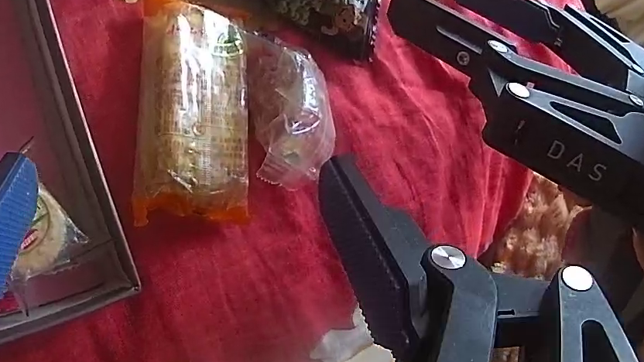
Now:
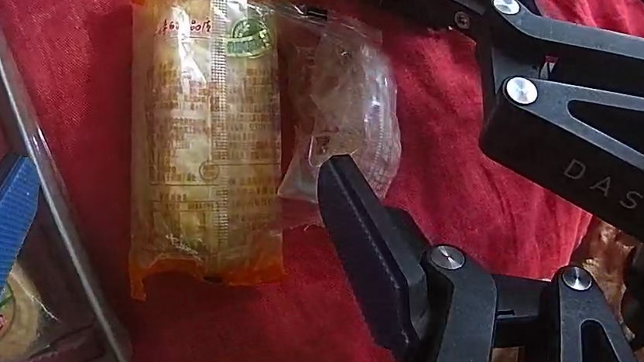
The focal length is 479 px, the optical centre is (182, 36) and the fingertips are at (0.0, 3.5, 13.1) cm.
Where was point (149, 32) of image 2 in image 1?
[157, 34]
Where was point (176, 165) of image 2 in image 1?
[177, 121]
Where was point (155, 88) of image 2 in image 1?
[164, 70]
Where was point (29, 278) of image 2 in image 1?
[60, 202]
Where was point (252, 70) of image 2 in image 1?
[229, 66]
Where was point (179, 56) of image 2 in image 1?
[181, 49]
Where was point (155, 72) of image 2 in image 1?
[163, 59]
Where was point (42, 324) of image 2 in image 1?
[68, 238]
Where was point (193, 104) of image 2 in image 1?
[190, 82]
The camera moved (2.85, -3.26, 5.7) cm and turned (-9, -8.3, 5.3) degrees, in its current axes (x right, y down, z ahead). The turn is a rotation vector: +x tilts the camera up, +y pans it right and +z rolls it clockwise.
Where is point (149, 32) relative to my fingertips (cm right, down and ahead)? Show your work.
In image 1: (157, 34)
Lens distortion: small
Without the rotation = (157, 34) rotated by (9, 8.3, -5.3) degrees = (223, -43)
Shift in y = -43 - 32 = -75 px
Pixels from centre = -43 - 36 = -79 px
Depth = (focal length × move down - pixels from centre × move ahead) / shift = (479 × (-3.26) - (-79) × 5.7) / (-75) = (-1561.54 - (-450.3)) / (-75) = -1111.24 / (-75) = 14.8 cm
Right of the camera = (x - centre x) × depth / focal length = (149 - 182) × 14.8 / 479 = -1.0 cm
Down from the camera = (y - centre y) × depth / focal length = (32 - 36) × 14.8 / 479 = -0.1 cm
Offset = (right, down, depth) - fingertips = (-1.0, -0.1, 14.8) - (0.0, 3.5, 13.1) = (-1.0, -3.6, 1.7) cm
Would closing now pinch that exact spot? no
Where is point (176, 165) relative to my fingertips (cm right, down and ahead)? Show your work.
In image 1: (177, 121)
Lens distortion: small
Without the rotation = (177, 121) rotated by (9, 8.3, -5.3) degrees = (251, 42)
Shift in y = 42 - 165 = -123 px
Pixels from centre = 42 - 36 = 6 px
Depth = (focal length × move down - pixels from centre × move ahead) / shift = (479 × (-3.26) - 6 × 5.7) / (-123) = (-1561.54 - 34.2) / (-123) = -1595.74 / (-123) = 13.0 cm
Right of the camera = (x - centre x) × depth / focal length = (176 - 182) × 13.0 / 479 = -0.2 cm
Down from the camera = (y - centre y) × depth / focal length = (165 - 36) × 13.0 / 479 = 3.5 cm
Offset = (right, down, depth) - fingertips = (-0.2, 3.5, 13.0) - (0.0, 3.5, 13.1) = (-0.2, 0.0, -0.1) cm
Would closing now pinch that exact spot? yes
